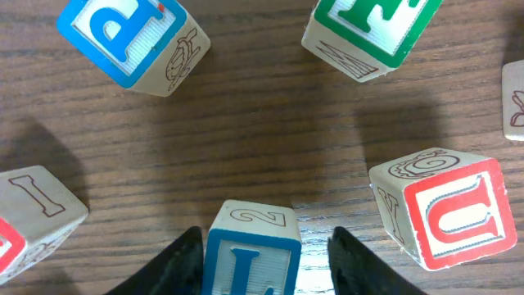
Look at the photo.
Horizontal and vertical move so the jaws point at the block at column 439, row 188?
You point straight at the block at column 439, row 188 after moving 55 millimeters right and 25 millimeters up.
